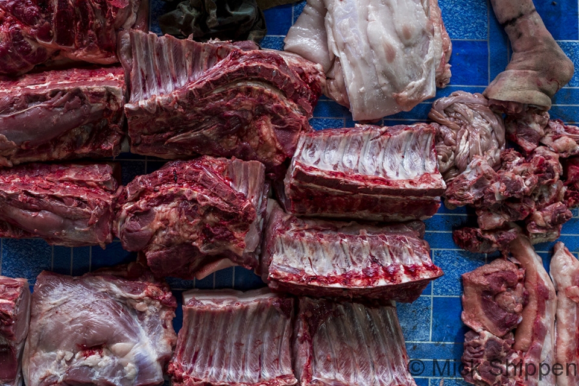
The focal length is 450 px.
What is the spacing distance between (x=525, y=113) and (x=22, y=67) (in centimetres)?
386

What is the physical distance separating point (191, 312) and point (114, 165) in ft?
4.15

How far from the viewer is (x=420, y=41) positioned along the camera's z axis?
344 cm

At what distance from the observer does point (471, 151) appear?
142 inches

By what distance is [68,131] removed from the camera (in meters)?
3.29

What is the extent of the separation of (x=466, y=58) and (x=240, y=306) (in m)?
2.75

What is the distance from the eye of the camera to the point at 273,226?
3.42 m

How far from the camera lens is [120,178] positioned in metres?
3.60

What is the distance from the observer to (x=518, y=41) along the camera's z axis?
3.66 metres

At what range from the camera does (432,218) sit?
382 cm

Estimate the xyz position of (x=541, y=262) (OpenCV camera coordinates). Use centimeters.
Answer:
(211, 58, 380)

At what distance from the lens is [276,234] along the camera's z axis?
3.36 m

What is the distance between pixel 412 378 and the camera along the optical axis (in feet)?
11.6

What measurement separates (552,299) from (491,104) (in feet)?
5.54

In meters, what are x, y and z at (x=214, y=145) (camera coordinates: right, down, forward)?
(-0.56, -0.35, 3.40)

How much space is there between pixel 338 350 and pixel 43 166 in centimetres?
264

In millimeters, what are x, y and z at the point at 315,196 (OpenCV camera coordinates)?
(192, 29, 3322)

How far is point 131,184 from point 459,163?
254 cm
